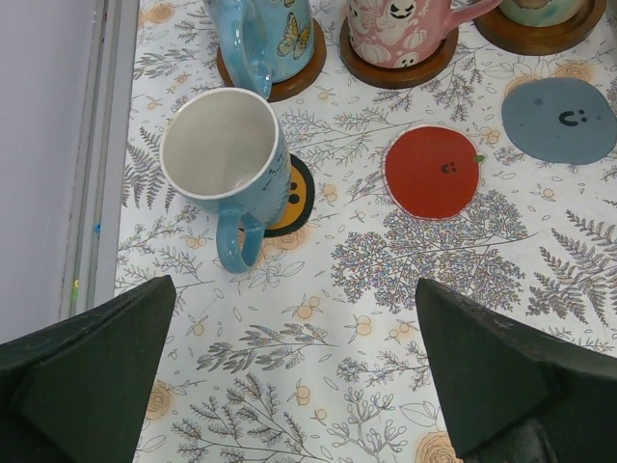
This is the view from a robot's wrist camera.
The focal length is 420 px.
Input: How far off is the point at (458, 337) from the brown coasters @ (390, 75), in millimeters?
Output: 316 millimeters
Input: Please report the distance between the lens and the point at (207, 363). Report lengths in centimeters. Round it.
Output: 33 centimeters
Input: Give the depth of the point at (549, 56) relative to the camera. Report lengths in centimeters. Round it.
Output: 37 centimeters
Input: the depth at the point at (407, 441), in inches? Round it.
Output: 11 inches
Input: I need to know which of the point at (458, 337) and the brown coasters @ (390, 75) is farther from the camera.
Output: the brown coasters @ (390, 75)
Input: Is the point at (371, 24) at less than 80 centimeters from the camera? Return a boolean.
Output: true
